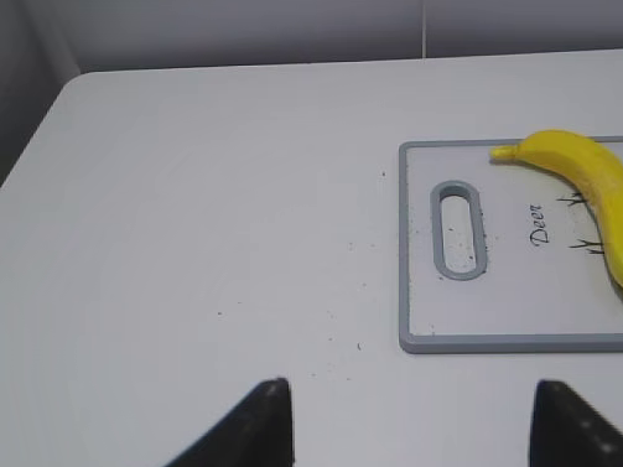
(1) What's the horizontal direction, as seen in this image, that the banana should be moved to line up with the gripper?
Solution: left
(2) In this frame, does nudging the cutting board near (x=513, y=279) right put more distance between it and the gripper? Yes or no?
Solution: yes
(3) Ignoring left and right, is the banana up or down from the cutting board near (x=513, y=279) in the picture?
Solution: up
